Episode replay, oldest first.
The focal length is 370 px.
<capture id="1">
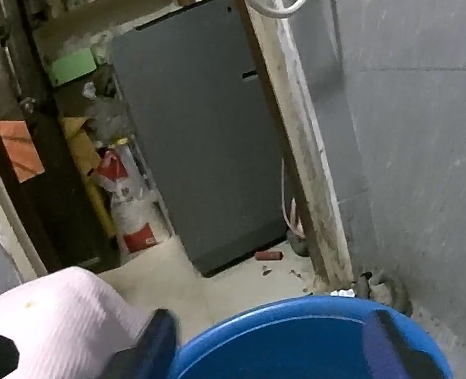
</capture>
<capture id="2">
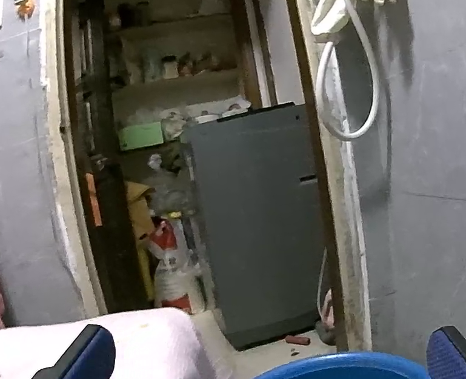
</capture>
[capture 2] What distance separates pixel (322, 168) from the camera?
1.025 m
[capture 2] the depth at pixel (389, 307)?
0.983 m
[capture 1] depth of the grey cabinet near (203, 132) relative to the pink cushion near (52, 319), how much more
0.850 m
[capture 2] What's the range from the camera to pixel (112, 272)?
1.690 m
